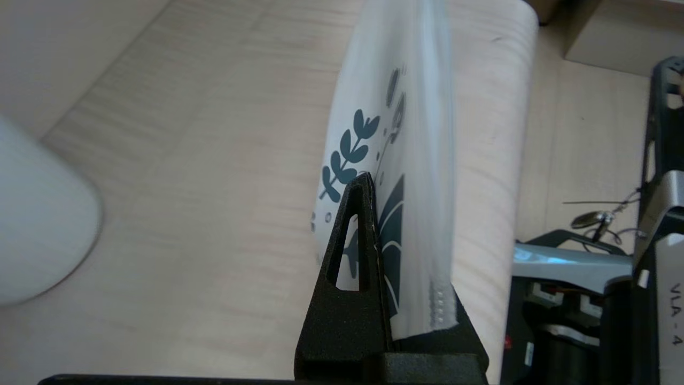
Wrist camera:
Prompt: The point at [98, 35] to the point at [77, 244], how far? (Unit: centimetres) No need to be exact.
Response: 20 cm

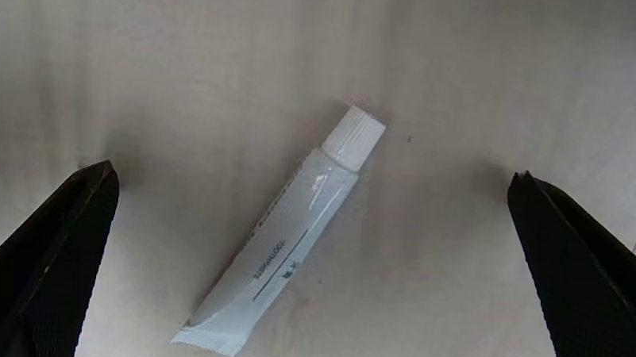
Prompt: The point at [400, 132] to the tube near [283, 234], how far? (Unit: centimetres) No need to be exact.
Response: 4 cm

